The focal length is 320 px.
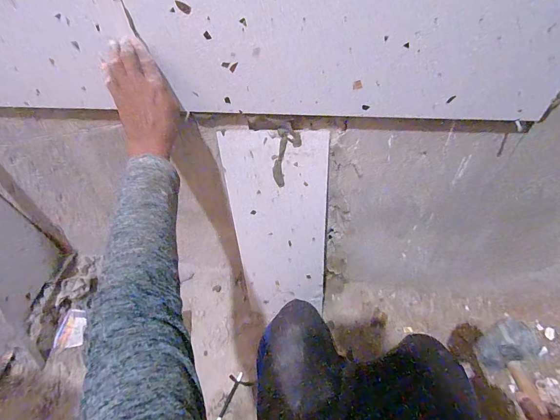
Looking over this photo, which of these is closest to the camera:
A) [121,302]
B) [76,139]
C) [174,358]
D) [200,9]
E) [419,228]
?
[174,358]

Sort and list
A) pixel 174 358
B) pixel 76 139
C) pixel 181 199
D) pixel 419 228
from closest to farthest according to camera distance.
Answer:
1. pixel 174 358
2. pixel 76 139
3. pixel 419 228
4. pixel 181 199

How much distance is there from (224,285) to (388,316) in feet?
1.712

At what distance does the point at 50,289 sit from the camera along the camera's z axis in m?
1.065

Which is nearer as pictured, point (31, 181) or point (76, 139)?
point (76, 139)

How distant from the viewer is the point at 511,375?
58.4 cm

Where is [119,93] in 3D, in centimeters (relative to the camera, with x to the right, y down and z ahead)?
(-22.7, -16.5, 45.7)

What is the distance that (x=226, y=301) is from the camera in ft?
3.383

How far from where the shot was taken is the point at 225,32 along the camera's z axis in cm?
44.7

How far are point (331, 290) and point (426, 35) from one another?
752mm

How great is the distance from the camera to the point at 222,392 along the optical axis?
0.872 meters

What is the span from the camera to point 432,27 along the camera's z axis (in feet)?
1.336

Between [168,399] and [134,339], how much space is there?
0.064 m

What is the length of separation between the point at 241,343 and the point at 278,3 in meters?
0.854

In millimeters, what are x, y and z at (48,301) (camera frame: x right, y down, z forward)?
(-758, 298, 1059)

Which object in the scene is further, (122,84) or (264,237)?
(264,237)

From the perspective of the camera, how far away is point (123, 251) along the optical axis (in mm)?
339

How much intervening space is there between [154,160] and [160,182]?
35 millimetres

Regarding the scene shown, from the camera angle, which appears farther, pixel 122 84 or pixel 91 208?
pixel 91 208

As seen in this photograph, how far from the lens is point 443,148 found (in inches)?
23.08

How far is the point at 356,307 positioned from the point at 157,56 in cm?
84.2

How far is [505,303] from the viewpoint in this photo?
93.6 cm

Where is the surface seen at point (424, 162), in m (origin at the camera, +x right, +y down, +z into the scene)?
(0.277, -0.090, 0.621)
